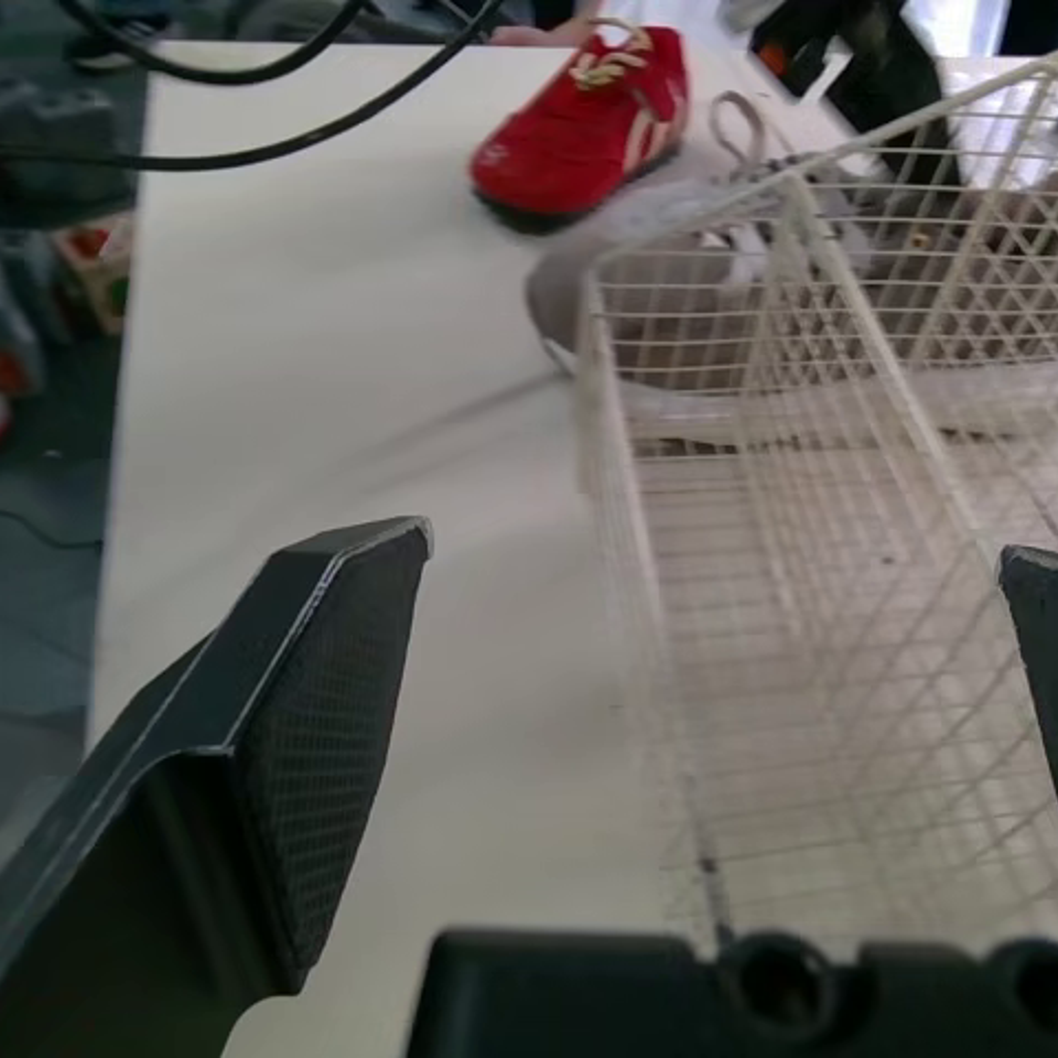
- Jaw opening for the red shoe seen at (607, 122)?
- 2.7 inches wide.
